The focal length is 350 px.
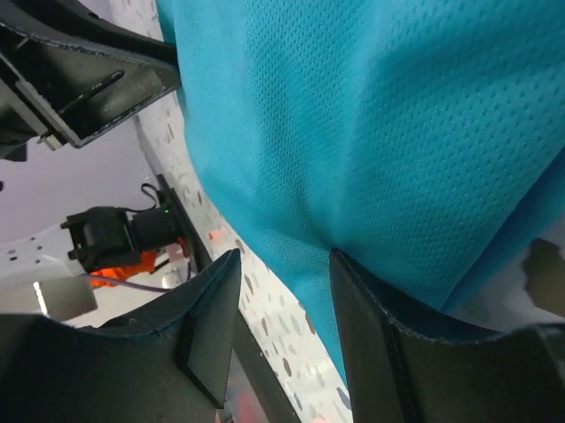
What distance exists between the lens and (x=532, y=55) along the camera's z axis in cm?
6.6

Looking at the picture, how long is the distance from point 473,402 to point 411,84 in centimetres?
6.9

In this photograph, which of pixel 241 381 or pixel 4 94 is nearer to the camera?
pixel 4 94

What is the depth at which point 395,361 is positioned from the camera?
65mm

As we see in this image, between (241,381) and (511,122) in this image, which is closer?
(511,122)

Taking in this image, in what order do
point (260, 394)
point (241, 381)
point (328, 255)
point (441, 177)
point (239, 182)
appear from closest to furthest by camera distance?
point (441, 177), point (328, 255), point (239, 182), point (260, 394), point (241, 381)

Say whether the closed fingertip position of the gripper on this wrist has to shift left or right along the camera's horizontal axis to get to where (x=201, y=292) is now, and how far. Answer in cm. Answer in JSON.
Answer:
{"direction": "left", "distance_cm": 2.3}

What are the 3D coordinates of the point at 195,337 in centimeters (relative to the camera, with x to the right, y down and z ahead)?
(-2.1, 2.7, 7.8)

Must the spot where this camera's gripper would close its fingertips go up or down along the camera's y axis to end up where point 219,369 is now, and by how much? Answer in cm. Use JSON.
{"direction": "down", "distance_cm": 2.9}

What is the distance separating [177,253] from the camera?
624 mm

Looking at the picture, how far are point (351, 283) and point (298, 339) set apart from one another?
143 millimetres

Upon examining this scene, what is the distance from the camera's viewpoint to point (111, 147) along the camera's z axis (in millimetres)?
725

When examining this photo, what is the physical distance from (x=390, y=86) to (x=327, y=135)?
0.03m

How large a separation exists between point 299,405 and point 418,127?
0.876 feet

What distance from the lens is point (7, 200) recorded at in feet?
2.23

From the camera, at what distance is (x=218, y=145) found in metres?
0.17

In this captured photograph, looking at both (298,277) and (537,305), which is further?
(298,277)

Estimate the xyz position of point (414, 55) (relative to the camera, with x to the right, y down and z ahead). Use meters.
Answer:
(0.029, -0.037, 0.079)

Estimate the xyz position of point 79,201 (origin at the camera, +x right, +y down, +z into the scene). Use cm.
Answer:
(-46.3, -3.4, 75.7)

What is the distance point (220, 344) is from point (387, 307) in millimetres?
53

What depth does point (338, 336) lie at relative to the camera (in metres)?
0.16

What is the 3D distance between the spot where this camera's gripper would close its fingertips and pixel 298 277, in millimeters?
20

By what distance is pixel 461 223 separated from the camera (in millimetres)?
87

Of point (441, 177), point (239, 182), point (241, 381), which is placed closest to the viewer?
point (441, 177)

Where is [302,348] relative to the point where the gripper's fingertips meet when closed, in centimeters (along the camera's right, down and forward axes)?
(1.0, 7.2, 8.6)

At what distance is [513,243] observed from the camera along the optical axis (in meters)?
0.08
